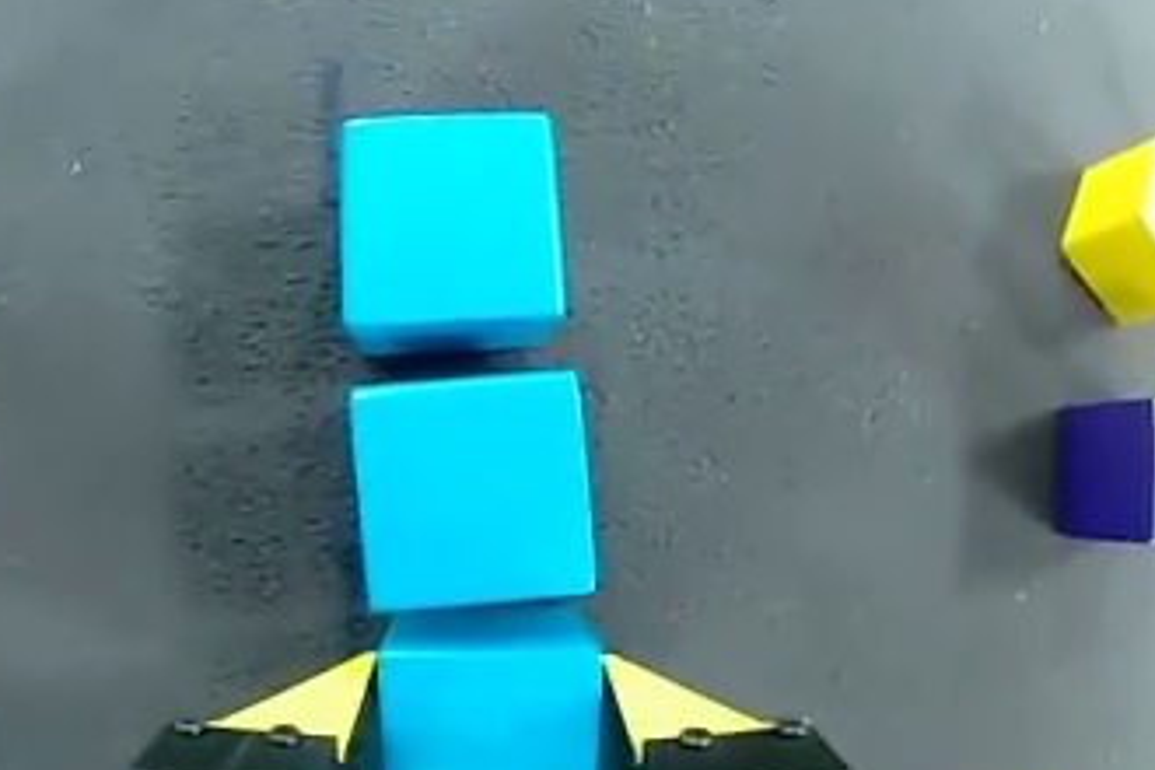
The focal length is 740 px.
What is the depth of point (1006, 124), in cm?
13.9
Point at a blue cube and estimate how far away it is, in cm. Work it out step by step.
Location: (449, 222)
Endpoints: (340, 238), (556, 226)
Span in the image = √((556 - 340)² + (238 - 226)²) = 216 px
True span ≈ 2.9 cm
Depth = focal length × true span / span in the image = 740 × 2.9 / 216 = 9.9 cm
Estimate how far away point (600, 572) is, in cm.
12.3
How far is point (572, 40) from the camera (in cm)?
13.2
